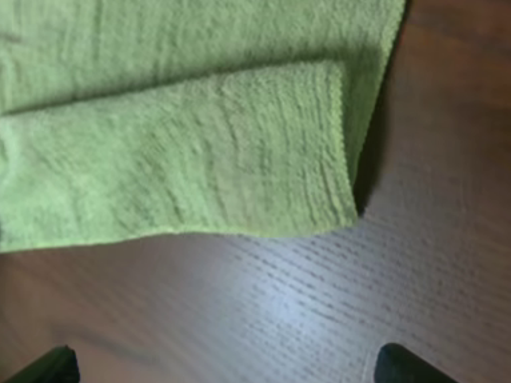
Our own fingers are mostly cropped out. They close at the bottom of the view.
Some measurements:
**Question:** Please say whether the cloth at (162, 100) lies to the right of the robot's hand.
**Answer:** Nope.

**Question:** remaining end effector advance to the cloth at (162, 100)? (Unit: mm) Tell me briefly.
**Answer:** 124 millimeters ahead.

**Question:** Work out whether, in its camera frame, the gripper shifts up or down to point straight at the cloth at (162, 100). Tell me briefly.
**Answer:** Up, as the camera sees it.

